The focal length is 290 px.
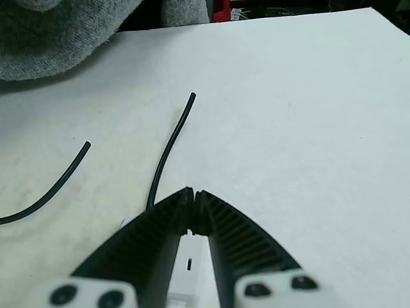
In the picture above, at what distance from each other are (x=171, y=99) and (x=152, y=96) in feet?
0.07

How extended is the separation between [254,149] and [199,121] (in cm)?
5.7

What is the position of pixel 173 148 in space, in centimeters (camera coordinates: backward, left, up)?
(-24.9, 2.4, 0.2)

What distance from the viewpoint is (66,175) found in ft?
0.74

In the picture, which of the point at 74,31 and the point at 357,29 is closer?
the point at 74,31

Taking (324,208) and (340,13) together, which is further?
(340,13)

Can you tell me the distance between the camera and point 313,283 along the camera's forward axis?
7.5 centimetres

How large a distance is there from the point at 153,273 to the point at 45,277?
13.8 cm

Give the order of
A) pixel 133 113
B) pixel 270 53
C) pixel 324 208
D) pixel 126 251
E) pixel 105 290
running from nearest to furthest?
pixel 105 290 < pixel 126 251 < pixel 324 208 < pixel 133 113 < pixel 270 53

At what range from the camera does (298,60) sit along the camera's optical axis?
1.083 ft

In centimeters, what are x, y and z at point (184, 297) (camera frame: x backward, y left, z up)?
(-16.5, 0.9, -8.3)

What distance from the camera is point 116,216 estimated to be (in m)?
0.21

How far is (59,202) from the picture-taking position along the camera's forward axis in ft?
0.71

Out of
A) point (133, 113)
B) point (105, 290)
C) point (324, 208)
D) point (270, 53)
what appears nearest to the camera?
point (105, 290)

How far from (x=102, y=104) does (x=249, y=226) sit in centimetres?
21.8

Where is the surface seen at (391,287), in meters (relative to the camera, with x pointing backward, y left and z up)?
(-0.186, -0.122, -0.088)

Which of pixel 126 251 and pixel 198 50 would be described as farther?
pixel 198 50

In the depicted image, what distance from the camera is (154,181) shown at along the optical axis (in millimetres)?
222

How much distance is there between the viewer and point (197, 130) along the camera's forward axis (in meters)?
0.26

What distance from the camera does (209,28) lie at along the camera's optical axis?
366mm

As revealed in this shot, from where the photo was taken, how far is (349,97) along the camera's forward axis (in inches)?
11.58

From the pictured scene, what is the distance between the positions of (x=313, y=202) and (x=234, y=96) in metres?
0.13

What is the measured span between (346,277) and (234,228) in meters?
0.13
